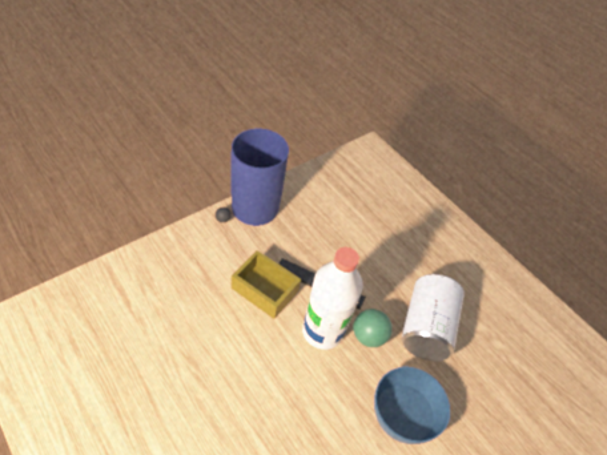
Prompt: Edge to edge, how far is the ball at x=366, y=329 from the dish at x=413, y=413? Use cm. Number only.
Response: 4

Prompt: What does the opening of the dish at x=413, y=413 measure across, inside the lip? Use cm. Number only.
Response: 10

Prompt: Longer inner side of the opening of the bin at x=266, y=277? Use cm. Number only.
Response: 7

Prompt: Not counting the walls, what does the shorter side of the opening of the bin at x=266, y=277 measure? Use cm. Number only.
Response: 5

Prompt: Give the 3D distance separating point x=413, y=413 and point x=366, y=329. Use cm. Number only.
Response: 13

